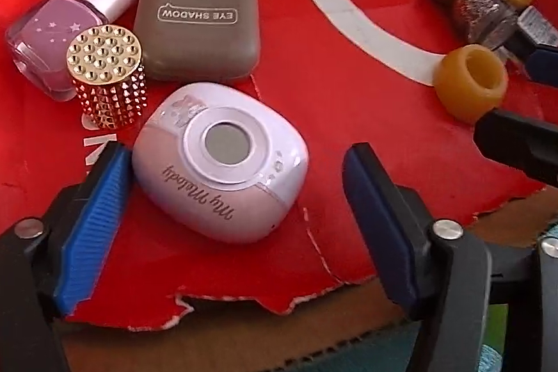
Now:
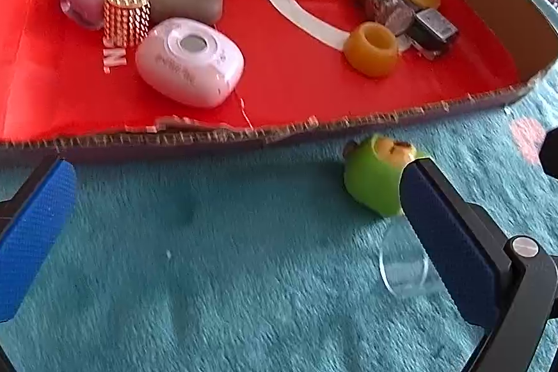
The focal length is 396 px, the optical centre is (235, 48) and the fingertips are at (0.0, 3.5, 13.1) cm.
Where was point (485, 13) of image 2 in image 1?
out of view
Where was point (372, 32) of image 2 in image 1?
[473, 61]
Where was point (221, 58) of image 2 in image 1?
[274, 168]
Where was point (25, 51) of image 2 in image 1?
out of view
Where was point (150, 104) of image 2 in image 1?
[165, 235]
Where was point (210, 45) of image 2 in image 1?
[255, 144]
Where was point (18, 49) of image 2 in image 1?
out of view
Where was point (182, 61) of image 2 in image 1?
[211, 183]
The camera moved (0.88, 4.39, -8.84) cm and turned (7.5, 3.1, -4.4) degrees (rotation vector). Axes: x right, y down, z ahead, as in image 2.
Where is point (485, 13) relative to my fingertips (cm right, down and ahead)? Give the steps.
Same point in image 1: out of view, so can't triangulate
Estimated depth ≈ 27.1 cm
Right of the camera ≈ 20.0 cm
Down from the camera ≈ -2.8 cm
Offset = (right, down, depth) - fingertips = (20.0, -2.8, 27.1) - (0.0, 3.5, 13.1) = (20.0, -6.3, 14.0) cm
Between the fingers? no
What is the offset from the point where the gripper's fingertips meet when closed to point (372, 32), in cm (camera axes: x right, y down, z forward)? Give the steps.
Same point in image 1: (473, 61)
Lens distortion: large, but it mostly cancels out here
With the camera's turn undone = (473, 61) rotated by (-7.5, -3.1, 4.4) degrees = (445, 129)
Shift in y = 129 - 32 = 97 px
Pixels from centre = 129 - 48 = 81 px
Depth = (focal length × move down - pixels from centre × move ahead) / shift = (396 × 4.39 - 81 × (-8.84)) / 97 = (1738.44 - (-716.04)) / 97 = 2454.48 / 97 = 25.3 cm
Right of the camera ≈ 9.1 cm
Down from the camera ≈ -1.0 cm
Offset = (right, down, depth) - fingertips = (9.1, -1.0, 25.3) - (0.0, 3.5, 13.1) = (9.1, -4.5, 12.2) cm
Between the fingers? no
